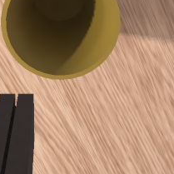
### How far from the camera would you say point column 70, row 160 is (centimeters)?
37.7 centimeters

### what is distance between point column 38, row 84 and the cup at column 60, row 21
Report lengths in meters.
0.064 meters

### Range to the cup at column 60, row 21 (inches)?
12.2 inches

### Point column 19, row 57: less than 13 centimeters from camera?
No

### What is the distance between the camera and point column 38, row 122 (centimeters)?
35.6 centimeters

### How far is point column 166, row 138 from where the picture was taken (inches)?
14.7 inches

